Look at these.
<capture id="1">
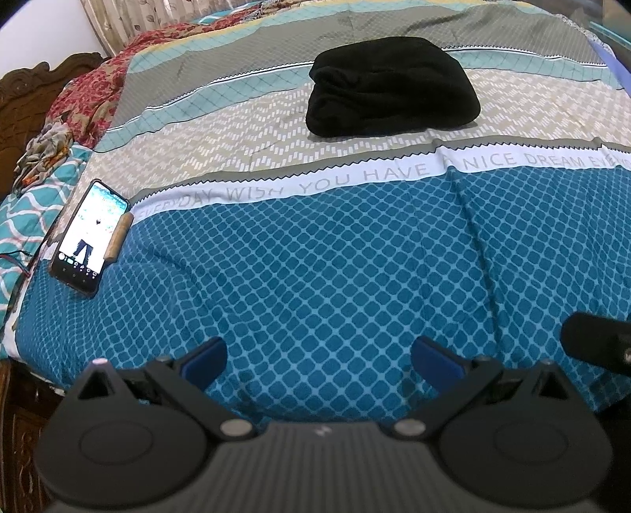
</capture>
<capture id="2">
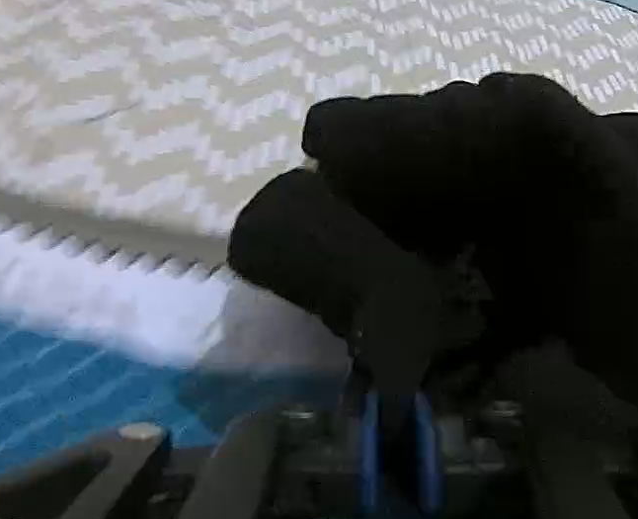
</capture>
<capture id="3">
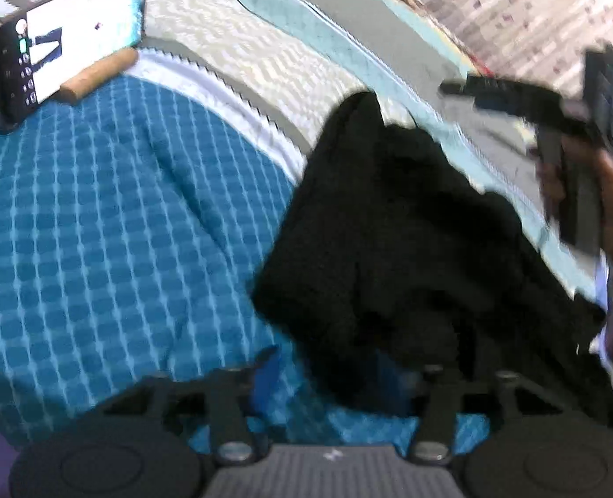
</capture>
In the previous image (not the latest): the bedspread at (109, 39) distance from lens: 328 mm
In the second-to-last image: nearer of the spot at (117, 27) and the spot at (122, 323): the spot at (122, 323)
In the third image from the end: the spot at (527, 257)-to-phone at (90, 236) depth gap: 104 mm
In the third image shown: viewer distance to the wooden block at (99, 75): 172 mm
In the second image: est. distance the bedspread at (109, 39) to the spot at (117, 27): 13 mm
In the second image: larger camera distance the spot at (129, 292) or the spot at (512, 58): the spot at (512, 58)
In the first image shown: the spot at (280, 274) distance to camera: 228 mm
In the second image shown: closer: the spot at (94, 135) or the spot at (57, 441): the spot at (57, 441)
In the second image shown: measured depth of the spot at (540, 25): 434 mm
